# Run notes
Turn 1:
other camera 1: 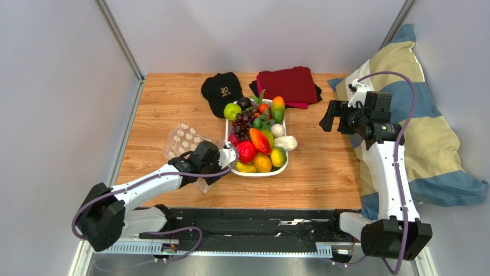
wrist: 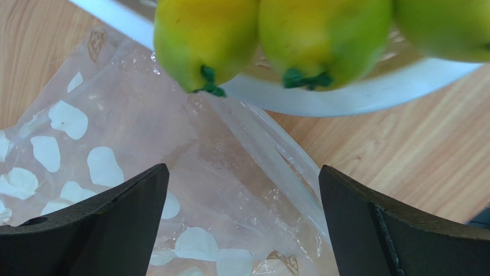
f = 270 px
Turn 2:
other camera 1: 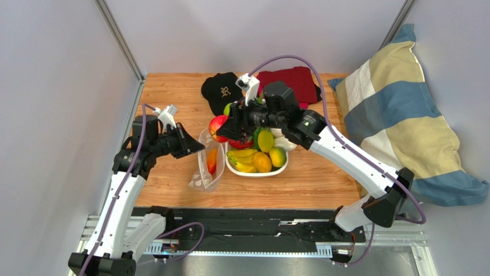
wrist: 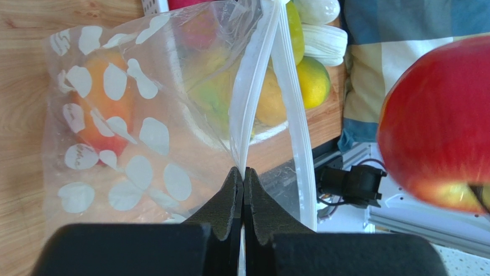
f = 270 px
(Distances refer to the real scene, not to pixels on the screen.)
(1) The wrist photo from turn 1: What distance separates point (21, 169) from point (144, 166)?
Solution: 10.0 cm.
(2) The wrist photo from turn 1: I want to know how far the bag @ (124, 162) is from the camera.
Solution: 21.7 cm.
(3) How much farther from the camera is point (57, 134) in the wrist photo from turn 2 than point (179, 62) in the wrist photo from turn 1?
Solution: 22.0 cm.
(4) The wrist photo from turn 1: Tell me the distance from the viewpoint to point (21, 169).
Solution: 21.5 cm.
